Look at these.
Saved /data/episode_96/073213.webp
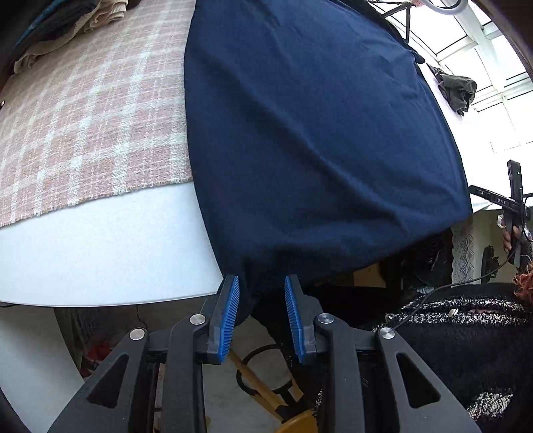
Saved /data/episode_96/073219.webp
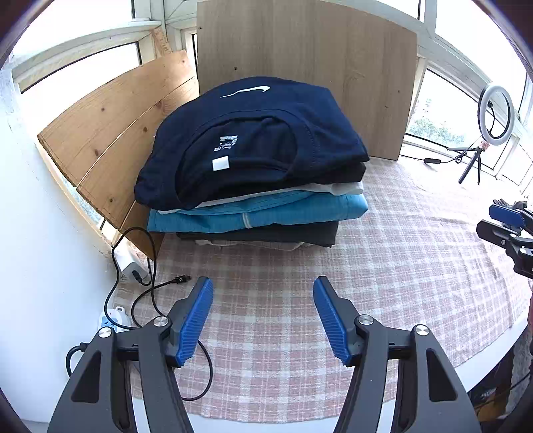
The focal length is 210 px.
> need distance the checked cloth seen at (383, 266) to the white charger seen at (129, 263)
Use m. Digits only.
0.400
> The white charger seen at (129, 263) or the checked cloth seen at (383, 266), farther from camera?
checked cloth
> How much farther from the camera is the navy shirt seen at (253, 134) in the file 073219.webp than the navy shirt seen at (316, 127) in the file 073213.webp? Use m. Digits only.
0.061
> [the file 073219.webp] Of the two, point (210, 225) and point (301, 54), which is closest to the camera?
point (210, 225)
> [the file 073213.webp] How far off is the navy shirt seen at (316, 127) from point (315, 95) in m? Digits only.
0.034
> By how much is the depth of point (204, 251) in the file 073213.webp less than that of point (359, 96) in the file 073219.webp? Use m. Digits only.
0.269
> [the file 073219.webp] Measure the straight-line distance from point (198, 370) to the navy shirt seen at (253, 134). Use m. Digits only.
0.296
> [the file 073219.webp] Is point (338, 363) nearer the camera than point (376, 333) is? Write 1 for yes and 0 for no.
0
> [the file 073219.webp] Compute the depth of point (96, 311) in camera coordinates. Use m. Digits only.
0.213
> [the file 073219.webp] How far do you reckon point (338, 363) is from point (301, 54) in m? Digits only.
0.576
